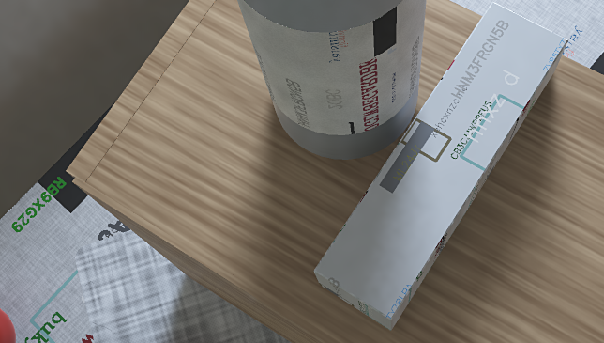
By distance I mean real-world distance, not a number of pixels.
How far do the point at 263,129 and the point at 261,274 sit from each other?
89mm

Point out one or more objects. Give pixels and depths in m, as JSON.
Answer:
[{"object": "box", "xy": [440, 165], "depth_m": 0.422}]

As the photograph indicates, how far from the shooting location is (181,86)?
499 millimetres

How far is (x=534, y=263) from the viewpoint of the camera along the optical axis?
1.447 ft

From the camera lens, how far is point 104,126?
1.624ft

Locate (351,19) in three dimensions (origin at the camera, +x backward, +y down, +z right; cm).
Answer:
(-31.9, -6.0, 2.0)

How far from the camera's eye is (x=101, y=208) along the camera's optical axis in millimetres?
800

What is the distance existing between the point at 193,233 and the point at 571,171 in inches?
8.71

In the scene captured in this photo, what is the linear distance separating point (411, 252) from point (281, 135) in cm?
11.8

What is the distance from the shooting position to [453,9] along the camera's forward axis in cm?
49.6

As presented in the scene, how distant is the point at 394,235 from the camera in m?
0.412

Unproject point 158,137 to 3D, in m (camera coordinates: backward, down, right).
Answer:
(-0.489, -0.021, -0.088)

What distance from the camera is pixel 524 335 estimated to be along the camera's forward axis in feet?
1.408

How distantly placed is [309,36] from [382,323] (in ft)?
0.580

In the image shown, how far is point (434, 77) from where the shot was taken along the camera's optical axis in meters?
0.483
